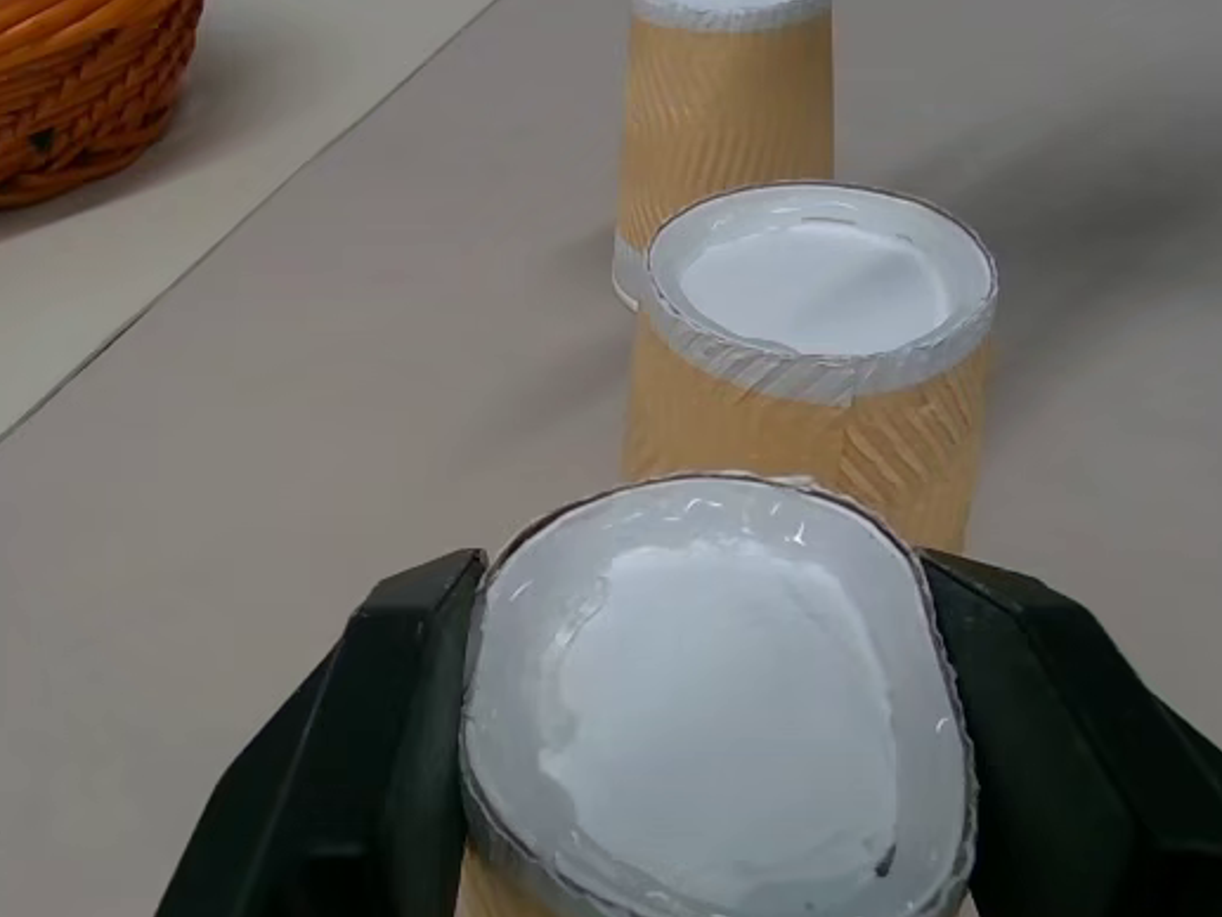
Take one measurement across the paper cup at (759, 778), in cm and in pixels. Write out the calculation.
True size ≈ 4.2 cm
Endpoints: (464, 778), (972, 778)
Size in the image = 972 - 464 = 508 px
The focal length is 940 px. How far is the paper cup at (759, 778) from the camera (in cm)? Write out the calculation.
Depth = focal length × true size / size in the image = 940 × 4.2 / 508 = 7.8 cm
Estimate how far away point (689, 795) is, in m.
0.075
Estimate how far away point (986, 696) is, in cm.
8.1
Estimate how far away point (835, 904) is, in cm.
6.7
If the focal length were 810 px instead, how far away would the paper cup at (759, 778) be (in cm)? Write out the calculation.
Depth = focal length × true size / size in the image = 810 × 4.2 / 508 = 6.7 cm
